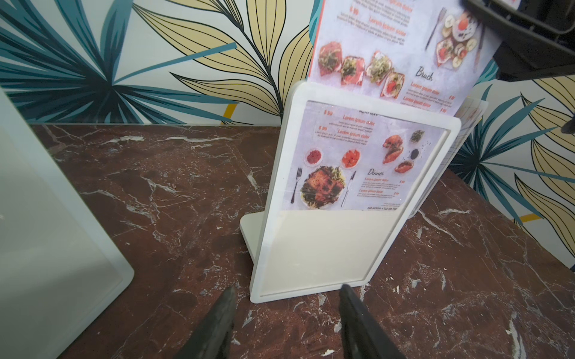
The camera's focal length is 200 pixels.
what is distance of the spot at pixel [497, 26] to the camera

14.0cm

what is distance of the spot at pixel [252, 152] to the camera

41.3cm

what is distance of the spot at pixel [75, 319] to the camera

16.8cm

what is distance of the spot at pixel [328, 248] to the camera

21.9cm

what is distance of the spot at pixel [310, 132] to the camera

14.9cm

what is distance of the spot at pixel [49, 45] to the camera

28.3cm

